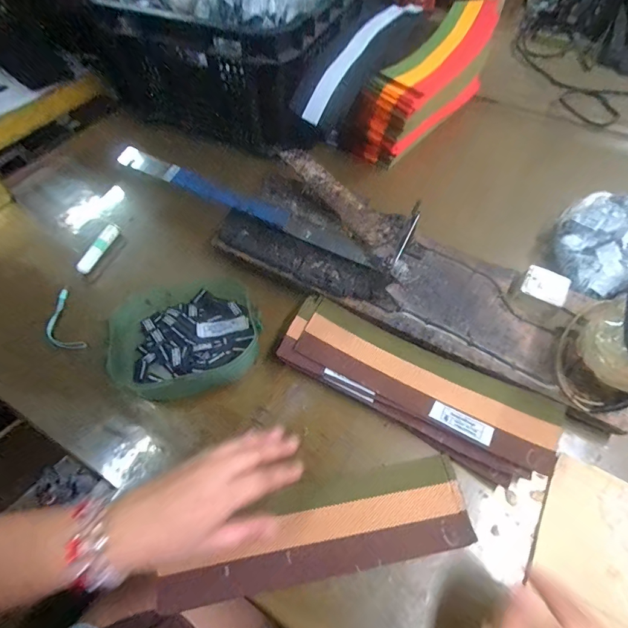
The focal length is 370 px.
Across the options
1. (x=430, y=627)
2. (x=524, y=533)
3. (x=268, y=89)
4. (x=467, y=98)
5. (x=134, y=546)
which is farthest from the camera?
(x=467, y=98)

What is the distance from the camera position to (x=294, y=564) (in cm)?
32.3

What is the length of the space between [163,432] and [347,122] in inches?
22.69

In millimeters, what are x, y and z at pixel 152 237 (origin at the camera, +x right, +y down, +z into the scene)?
(-249, -118, 566)

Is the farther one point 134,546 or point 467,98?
point 467,98

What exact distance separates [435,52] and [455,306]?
0.482 meters

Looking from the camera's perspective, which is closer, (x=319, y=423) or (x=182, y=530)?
(x=182, y=530)

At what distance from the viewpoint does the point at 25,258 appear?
27.97 inches

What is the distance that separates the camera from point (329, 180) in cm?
49.6

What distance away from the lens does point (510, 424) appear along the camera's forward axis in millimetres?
363

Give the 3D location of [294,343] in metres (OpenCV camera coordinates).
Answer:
(-0.022, 0.034, 0.417)

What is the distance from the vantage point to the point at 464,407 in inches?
14.85

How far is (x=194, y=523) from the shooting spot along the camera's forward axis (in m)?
0.275

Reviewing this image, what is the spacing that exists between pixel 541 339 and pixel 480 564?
0.236 m

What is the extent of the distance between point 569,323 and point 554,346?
0.036 meters

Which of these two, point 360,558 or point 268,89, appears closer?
point 360,558

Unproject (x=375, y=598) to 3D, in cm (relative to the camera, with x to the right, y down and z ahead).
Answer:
(5.3, 24.4, 31.5)

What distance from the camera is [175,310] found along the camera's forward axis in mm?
463

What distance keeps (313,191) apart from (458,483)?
1.275 feet

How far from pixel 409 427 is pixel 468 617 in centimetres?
15.4

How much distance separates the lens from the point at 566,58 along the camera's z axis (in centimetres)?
83.9

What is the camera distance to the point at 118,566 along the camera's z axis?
0.264 meters

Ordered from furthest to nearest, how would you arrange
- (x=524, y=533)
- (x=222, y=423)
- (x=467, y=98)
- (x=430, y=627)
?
(x=467, y=98), (x=222, y=423), (x=524, y=533), (x=430, y=627)
